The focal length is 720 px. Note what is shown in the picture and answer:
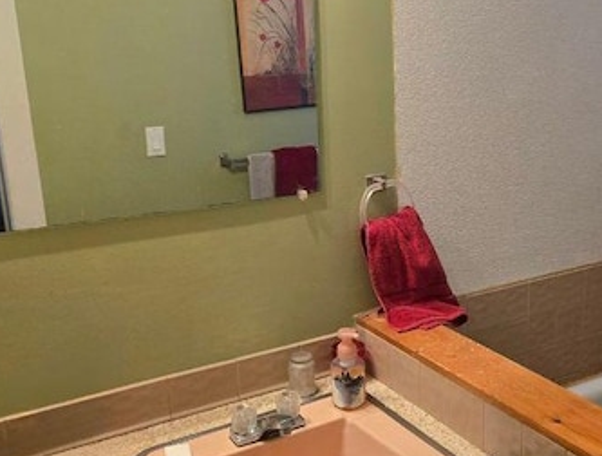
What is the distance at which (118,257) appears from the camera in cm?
140

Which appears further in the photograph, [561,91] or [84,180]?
[561,91]

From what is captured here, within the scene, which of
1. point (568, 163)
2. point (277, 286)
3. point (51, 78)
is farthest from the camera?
point (568, 163)

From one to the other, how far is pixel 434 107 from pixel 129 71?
671 millimetres

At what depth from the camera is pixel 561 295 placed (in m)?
1.87

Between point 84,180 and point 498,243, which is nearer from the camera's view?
point 84,180

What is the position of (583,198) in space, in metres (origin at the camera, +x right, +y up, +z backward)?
(0.77, 0.08, -1.88)

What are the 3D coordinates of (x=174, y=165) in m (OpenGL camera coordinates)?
(-0.23, 0.12, -1.41)

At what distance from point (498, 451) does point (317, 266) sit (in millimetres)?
553

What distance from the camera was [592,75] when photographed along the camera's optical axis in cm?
183

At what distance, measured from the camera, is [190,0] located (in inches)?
54.1

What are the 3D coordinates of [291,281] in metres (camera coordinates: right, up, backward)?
(-0.02, -0.11, -1.56)

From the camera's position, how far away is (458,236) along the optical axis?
171 cm

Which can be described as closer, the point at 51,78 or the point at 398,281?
the point at 51,78

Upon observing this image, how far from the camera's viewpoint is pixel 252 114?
1448mm

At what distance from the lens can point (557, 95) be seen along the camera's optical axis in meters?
1.79

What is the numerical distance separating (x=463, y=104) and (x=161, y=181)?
72cm

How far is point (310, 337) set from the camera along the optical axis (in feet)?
5.24

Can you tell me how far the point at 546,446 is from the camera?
113 centimetres

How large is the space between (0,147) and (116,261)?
0.28 m

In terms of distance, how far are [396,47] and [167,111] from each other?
52cm

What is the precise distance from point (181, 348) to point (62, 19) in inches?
25.4

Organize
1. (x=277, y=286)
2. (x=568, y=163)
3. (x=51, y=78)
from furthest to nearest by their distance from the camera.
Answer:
(x=568, y=163), (x=277, y=286), (x=51, y=78)
